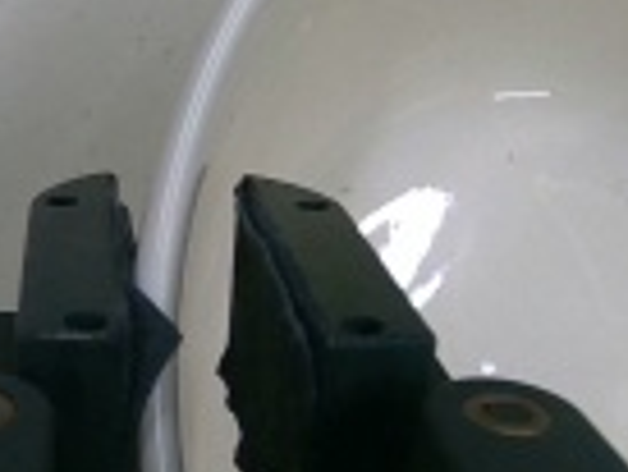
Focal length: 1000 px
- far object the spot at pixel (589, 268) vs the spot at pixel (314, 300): the spot at pixel (589, 268)
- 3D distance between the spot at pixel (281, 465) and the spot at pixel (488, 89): 3 in
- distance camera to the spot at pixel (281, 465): 3 in
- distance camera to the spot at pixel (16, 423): 3 in
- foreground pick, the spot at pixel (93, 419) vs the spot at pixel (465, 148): the spot at pixel (93, 419)
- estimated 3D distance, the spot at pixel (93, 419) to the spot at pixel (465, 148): 3 in
